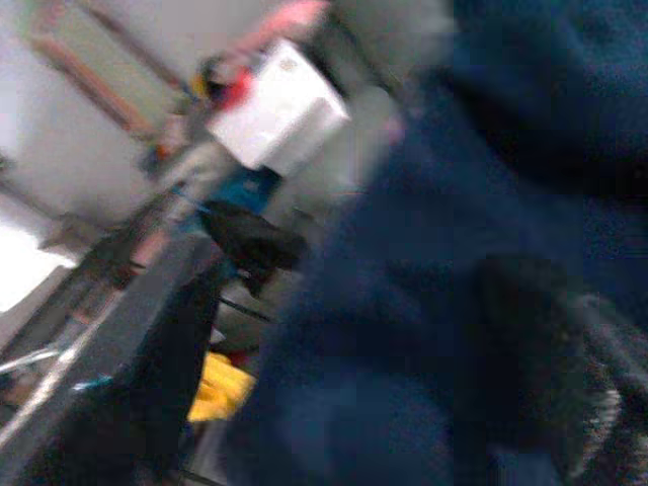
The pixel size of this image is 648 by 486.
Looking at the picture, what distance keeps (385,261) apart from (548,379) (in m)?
0.04

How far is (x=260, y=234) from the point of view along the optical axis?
89.9 cm

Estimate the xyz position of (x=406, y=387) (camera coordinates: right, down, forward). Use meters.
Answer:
(0.019, 0.034, 0.097)

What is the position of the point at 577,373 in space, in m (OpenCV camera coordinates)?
(0.042, 0.022, 0.069)

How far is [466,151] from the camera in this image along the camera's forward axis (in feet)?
0.36

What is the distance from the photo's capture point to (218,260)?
0.09m

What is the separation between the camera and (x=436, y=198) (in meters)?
0.11

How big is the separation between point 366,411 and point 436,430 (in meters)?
0.02

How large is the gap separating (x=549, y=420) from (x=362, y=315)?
4.2cm

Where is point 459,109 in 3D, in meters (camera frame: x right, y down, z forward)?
(0.034, -0.034, 0.107)

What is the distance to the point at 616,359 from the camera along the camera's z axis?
61 millimetres

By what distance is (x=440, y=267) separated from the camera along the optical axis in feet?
0.34

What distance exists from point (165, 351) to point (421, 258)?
0.211 feet

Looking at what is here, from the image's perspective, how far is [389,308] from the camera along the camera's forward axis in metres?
0.10

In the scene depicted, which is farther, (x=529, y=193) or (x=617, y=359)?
(x=529, y=193)

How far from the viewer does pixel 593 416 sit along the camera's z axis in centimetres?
6.4

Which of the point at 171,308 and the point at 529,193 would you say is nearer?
the point at 171,308

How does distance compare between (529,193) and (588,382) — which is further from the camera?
(529,193)

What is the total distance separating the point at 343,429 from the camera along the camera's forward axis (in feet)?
0.31

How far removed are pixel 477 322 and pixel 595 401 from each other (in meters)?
0.04
